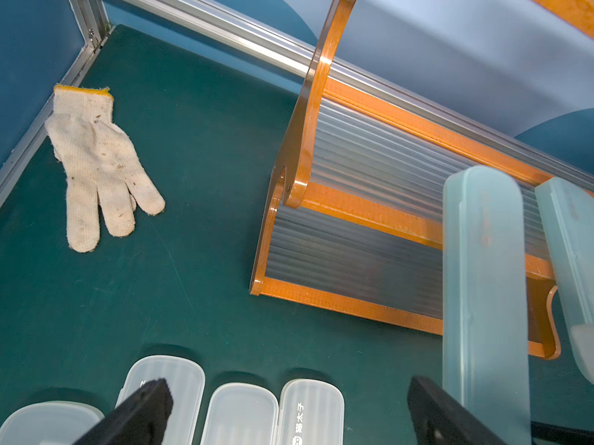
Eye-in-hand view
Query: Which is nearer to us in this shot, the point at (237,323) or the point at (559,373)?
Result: The point at (237,323).
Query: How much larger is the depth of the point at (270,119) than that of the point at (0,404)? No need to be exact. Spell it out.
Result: Twenty-two centimetres.
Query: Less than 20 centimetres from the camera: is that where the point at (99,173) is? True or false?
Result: False.
